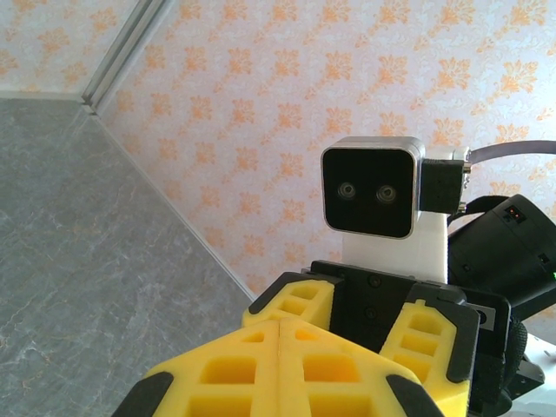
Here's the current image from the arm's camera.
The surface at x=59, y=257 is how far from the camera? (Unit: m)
0.453 m

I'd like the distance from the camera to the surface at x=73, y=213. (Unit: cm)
51.3 cm

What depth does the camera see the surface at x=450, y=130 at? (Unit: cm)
57.6 cm

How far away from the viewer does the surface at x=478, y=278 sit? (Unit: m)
0.197 m

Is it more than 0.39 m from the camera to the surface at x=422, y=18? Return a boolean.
true

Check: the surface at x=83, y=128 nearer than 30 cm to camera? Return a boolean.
false

